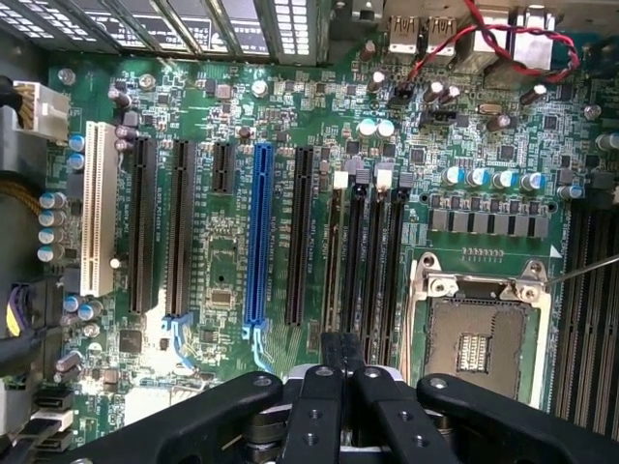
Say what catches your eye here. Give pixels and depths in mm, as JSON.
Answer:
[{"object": "processor socket", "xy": [479, 337], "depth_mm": 198}]

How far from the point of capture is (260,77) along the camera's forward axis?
19.3cm

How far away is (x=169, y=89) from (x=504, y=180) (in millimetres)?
174

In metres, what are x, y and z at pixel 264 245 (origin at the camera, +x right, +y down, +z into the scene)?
(-0.022, 0.004, 0.191)

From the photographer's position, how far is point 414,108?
19.3 cm

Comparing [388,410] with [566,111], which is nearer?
[388,410]

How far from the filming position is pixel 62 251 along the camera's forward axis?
7.74 inches

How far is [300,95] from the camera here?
193 mm

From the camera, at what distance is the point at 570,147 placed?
0.634 feet

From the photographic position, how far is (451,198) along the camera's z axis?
0.639 ft

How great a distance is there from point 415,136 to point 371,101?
0.094 feet

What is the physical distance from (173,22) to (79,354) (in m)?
0.173

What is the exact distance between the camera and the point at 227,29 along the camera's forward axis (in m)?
0.166

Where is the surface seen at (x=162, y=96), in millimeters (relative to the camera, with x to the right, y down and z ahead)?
(-74, -72, 193)

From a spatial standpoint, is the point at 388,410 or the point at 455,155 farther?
the point at 455,155

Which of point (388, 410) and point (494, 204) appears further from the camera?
point (494, 204)

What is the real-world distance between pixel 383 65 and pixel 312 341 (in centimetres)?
14.7

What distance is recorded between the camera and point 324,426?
0.081 metres
